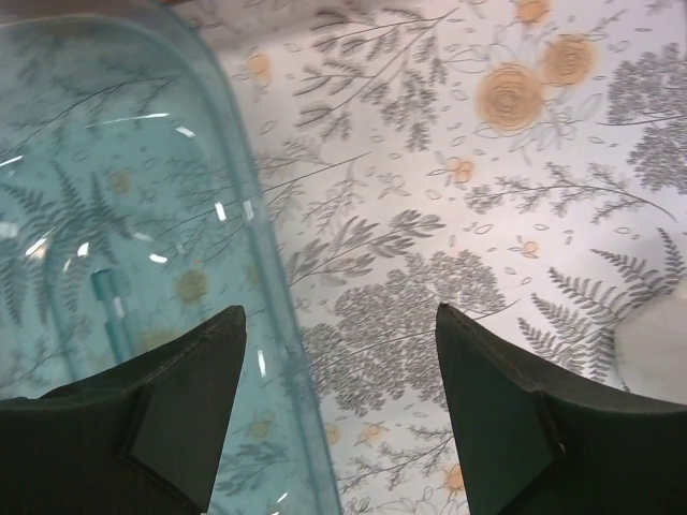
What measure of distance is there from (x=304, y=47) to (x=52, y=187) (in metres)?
0.186

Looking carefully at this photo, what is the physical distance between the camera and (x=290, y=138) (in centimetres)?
26.5

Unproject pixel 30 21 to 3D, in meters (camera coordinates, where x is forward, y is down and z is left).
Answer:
(0.262, -0.151, 0.196)

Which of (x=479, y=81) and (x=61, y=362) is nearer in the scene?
(x=479, y=81)

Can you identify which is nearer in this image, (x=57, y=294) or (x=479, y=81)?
(x=479, y=81)

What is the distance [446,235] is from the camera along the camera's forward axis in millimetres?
268

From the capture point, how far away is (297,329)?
27.7cm

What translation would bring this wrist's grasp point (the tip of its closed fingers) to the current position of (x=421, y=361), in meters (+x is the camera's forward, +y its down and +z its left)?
(0.127, 0.046, -0.052)

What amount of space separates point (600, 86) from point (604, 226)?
86mm

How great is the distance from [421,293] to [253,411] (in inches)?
5.39

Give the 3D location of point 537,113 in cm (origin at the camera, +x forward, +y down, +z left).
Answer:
(25.9, -9.2, -12.0)

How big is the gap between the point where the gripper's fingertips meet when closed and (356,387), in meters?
0.146

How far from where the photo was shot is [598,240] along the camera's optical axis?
26.5cm

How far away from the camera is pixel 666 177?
0.260 meters

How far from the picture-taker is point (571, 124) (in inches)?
10.20

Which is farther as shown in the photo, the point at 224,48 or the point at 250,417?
the point at 250,417

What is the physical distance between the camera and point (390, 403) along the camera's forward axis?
28.0 cm

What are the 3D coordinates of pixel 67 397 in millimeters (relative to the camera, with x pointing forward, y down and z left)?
(69, 23, 46)

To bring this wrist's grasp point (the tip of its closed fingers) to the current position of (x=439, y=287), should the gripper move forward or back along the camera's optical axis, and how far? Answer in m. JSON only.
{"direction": "forward", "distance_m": 0.122}

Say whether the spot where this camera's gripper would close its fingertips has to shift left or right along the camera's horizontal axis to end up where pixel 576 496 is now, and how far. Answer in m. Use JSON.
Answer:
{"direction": "right", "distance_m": 0.037}

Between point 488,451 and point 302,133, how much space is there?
21.7cm

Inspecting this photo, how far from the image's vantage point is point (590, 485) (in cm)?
6.0

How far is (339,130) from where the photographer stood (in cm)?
26.3

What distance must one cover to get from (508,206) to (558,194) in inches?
1.27

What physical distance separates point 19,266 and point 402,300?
0.835 feet
